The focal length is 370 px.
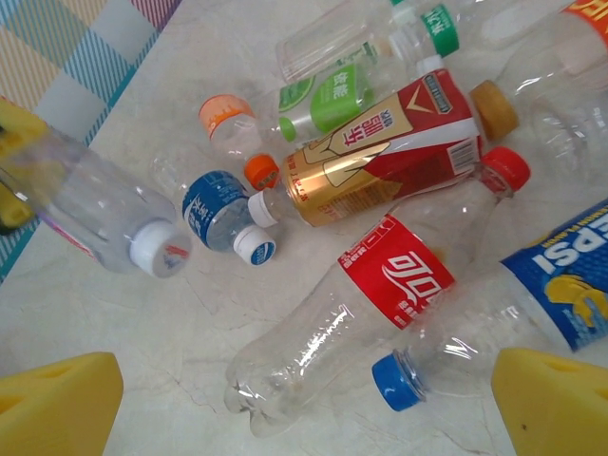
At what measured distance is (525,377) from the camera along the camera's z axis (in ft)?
0.264

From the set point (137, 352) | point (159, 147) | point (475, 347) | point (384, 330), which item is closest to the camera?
point (475, 347)

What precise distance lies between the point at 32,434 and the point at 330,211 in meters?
0.236

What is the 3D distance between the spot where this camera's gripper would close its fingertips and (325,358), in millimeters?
152

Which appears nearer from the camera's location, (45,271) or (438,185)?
(438,185)

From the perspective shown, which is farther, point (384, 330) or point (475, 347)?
point (384, 330)

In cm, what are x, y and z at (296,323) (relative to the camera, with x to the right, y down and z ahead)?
(-0.2, 6.2, 24.7)

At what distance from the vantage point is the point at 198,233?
0.329 meters

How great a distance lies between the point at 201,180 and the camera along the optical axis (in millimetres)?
334

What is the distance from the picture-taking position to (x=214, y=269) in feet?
1.211

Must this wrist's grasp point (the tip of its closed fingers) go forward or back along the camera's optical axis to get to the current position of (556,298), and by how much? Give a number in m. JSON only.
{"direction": "forward", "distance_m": 0.082}

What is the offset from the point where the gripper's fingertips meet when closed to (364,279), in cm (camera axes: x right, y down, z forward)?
(3.7, -0.5, 12.9)

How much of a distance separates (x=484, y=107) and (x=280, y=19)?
0.342 metres

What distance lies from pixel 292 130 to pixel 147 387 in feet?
0.895

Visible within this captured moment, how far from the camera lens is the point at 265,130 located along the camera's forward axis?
0.340 meters

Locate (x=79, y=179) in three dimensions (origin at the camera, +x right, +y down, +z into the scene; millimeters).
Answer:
(-138, -32, 232)

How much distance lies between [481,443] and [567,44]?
0.248 m

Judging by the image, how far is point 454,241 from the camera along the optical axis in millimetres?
221

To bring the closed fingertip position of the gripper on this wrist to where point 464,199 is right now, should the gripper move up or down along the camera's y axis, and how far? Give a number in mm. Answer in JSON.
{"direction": "up", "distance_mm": 53}

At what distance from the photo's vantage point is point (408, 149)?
247 mm

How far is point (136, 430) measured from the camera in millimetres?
336

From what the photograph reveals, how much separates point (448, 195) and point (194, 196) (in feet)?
0.689

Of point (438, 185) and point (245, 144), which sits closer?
point (438, 185)

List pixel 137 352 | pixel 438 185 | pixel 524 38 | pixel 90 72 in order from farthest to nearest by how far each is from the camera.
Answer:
pixel 90 72
pixel 137 352
pixel 524 38
pixel 438 185

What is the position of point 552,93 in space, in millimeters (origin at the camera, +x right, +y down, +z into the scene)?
(166, -89, 242)

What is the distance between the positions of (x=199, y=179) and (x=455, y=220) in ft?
0.721

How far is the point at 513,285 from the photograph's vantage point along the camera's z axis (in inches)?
7.41
